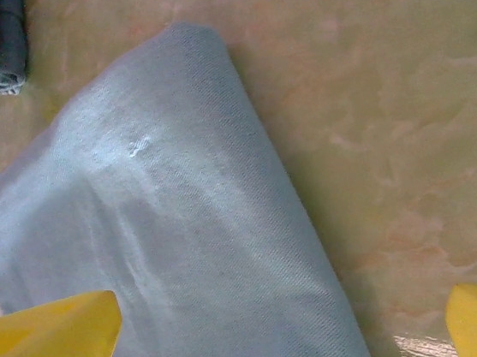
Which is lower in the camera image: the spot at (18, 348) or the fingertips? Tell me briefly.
The spot at (18, 348) is lower in the camera image.
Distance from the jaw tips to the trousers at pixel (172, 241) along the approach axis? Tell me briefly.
4 inches forward.
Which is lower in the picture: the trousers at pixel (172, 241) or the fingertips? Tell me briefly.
In the picture, the fingertips appear lower than the trousers at pixel (172, 241).
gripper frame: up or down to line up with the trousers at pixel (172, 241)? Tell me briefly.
It's down in the gripper's frame.
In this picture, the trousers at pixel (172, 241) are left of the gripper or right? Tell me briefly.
Going by the photo, left.
